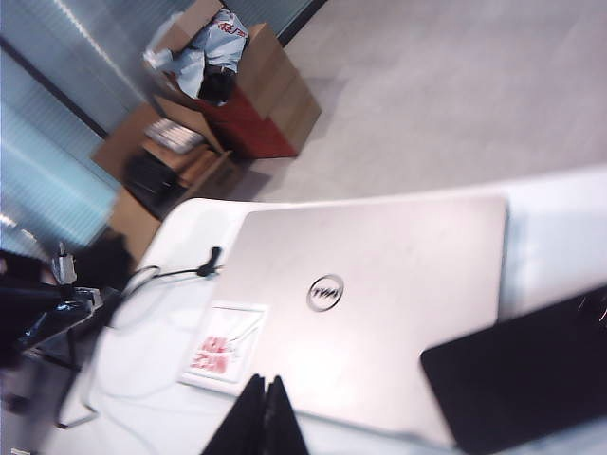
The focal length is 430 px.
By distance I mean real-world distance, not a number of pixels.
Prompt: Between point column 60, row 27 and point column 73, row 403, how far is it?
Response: As the crow flies, point column 73, row 403 to point column 60, row 27 is 1867 millimeters.

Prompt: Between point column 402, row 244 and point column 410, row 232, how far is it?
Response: As the crow flies, point column 410, row 232 to point column 402, row 244 is 14 millimeters.

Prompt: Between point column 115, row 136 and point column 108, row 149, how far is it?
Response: As the crow flies, point column 108, row 149 to point column 115, row 136 is 73 millimeters.

